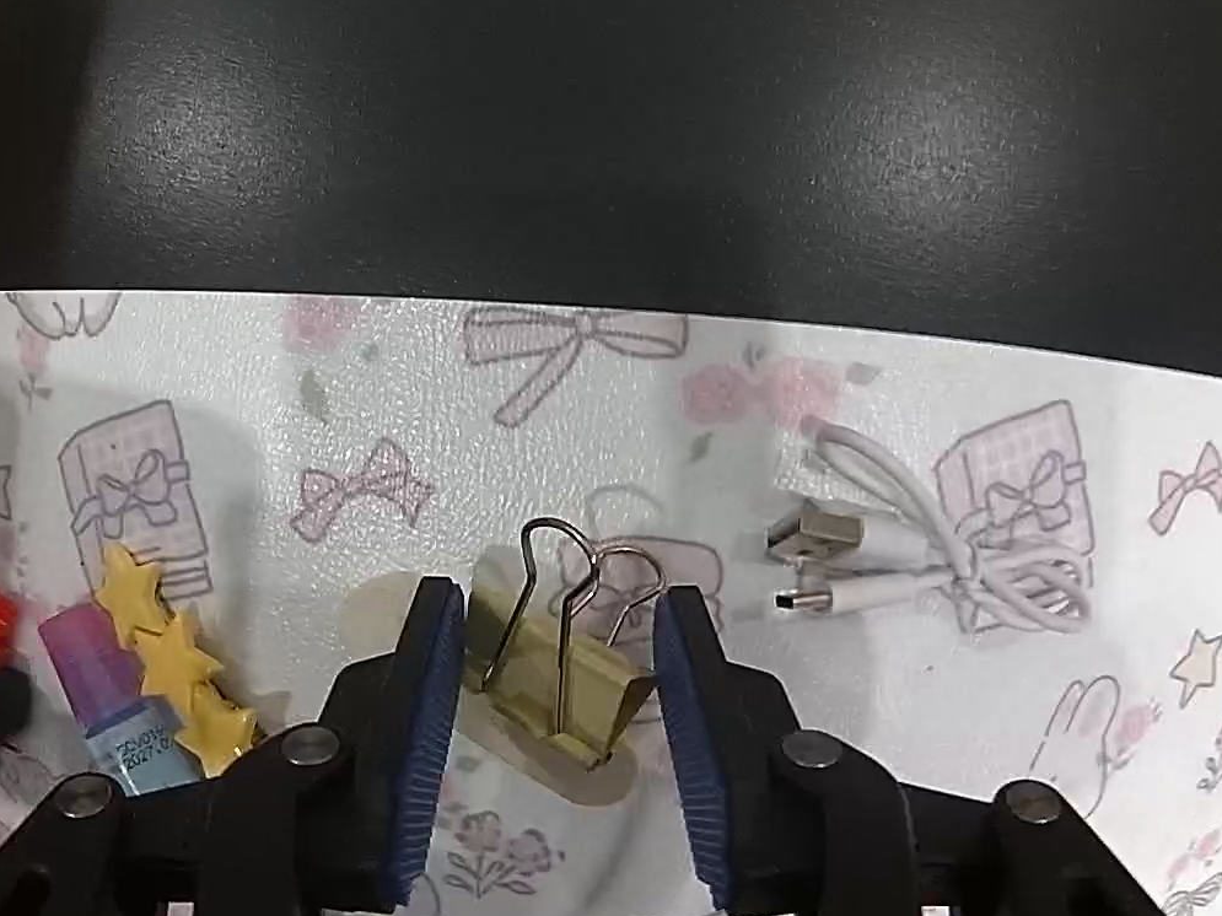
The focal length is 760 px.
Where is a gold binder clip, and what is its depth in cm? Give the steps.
Location: (558, 684)
Edges: (508, 720), (619, 543)
Size in pixels = sqrt((619 - 508)^2 + (720 - 543)^2) = 209 px
Actual size: about 4.0 cm
Depth = focal length * actual size / size in pixels = 760 * 4.0 / 209 = 14.5 cm
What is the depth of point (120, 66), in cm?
14.9
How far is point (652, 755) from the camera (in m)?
0.14
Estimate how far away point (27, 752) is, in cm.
15.2
